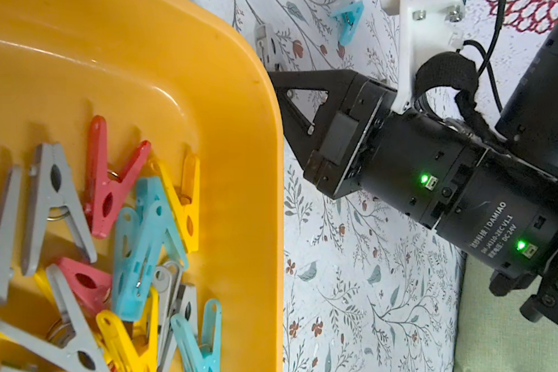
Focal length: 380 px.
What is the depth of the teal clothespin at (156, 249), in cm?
21.2
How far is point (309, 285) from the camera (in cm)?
34.5
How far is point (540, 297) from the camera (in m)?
0.188
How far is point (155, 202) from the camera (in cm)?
20.9
